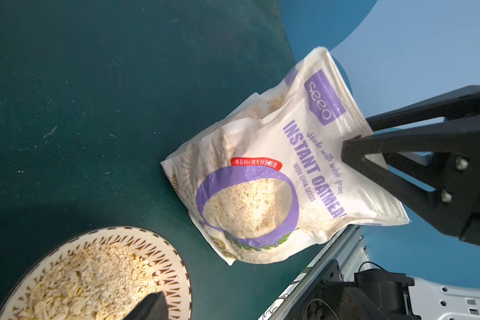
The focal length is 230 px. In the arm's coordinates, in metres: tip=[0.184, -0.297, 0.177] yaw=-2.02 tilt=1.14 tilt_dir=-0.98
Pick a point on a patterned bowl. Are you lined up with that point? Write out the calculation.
Patterned bowl: pixel (151, 246)
Spot straight below the gripper: (132, 284)
Error right in the picture ≈ 0.007 m
Error up in the picture ≈ 0.024 m
Picture right, in the arm's axes = (cos(yaw), sin(yaw)) = (cos(-2.02), sin(-2.02)) = (-0.434, -0.901)
Picture up, in the arm's axes = (-sin(yaw), cos(yaw)) = (0.901, -0.434)
Move = error right × picture right + error up × picture up = 0.007 × (-0.434, -0.901) + 0.024 × (0.901, -0.434) = (0.019, -0.017) m
Target = tip + move = (0.184, -0.297) + (0.019, -0.017) = (0.203, -0.314) m
Length of the move = √(0.019² + (-0.017)²) = 0.025 m
Lined up (within 0.02 m)? 0.025 ≥ 0.02, so no
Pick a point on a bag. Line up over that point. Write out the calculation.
Bag: pixel (269, 191)
Spot straight below the gripper: (132, 284)
Error right in the picture ≈ 0.058 m
Error up in the picture ≈ 0.061 m
Picture right, in the arm's axes = (cos(yaw), sin(yaw)) = (cos(-2.02), sin(-2.02)) = (-0.434, -0.901)
Picture up, in the arm's axes = (-sin(yaw), cos(yaw)) = (0.901, -0.434)
Move = error right × picture right + error up × picture up = 0.058 × (-0.434, -0.901) + 0.061 × (0.901, -0.434) = (0.030, -0.079) m
Target = tip + move = (0.184, -0.297) + (0.030, -0.079) = (0.214, -0.376) m
Length of the move = √(0.030² + (-0.079)²) = 0.085 m
Lined up already (within 0.02 m)? 0.085 ≥ 0.02, so no
